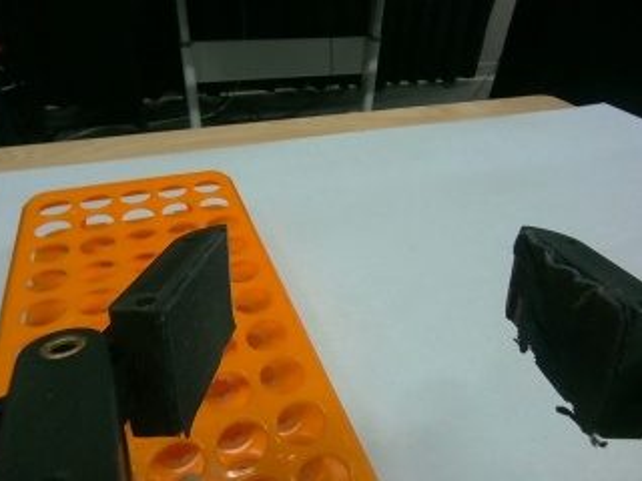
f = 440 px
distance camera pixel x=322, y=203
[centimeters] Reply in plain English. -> Roughly 37.0 cm from the viewpoint.
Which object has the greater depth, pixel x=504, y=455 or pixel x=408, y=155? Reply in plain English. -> Pixel x=408, y=155 is the more distant one.
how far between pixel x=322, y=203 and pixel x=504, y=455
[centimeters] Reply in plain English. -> approx 23.0 cm
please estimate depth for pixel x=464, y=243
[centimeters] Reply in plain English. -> Estimated at 33.8 cm.
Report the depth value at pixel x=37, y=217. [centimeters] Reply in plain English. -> Somewhere near 25.4 cm.
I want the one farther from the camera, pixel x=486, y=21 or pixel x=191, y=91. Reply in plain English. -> pixel x=486, y=21
